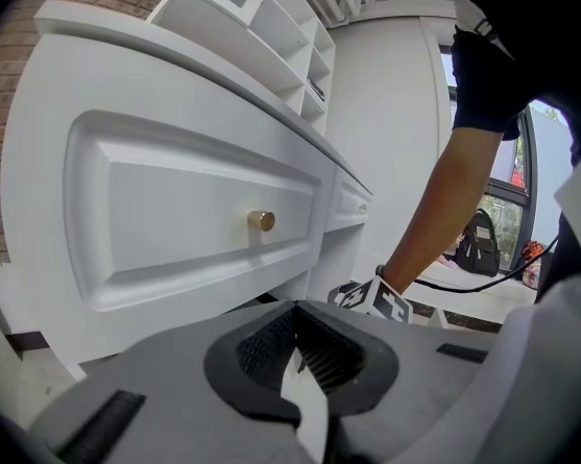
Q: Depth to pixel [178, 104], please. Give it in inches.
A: 3.2 inches
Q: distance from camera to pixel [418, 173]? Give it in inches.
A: 34.5 inches
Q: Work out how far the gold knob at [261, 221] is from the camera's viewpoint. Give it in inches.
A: 6.7 inches
